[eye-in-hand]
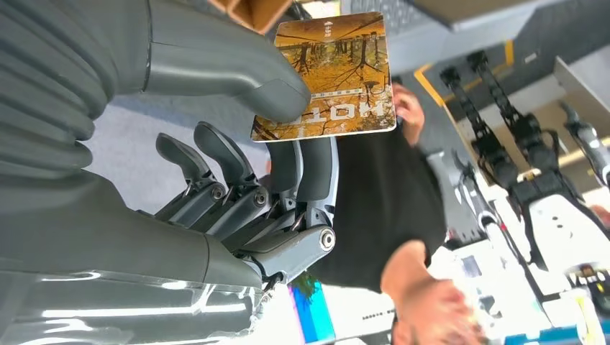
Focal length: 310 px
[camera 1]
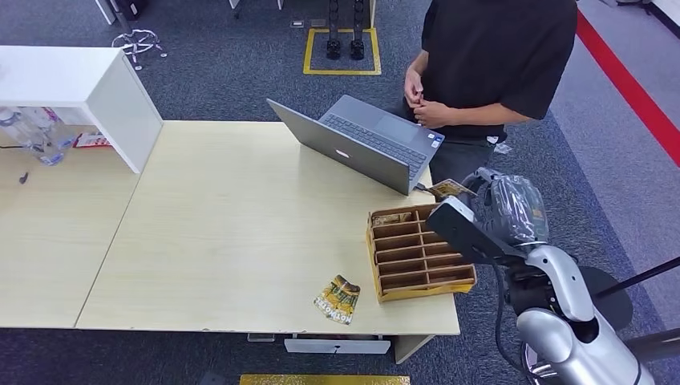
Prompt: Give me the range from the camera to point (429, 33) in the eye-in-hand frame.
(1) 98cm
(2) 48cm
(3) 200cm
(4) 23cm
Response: 2

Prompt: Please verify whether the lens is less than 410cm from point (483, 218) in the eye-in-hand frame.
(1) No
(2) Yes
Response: 2

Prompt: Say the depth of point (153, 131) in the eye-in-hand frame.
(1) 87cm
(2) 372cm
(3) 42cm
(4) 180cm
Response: 4

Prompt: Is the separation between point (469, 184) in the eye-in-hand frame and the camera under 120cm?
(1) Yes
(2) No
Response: 2

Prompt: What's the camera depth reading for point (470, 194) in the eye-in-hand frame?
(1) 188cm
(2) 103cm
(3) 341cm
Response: 1

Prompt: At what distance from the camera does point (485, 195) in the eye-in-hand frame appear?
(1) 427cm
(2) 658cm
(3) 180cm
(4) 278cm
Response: 3

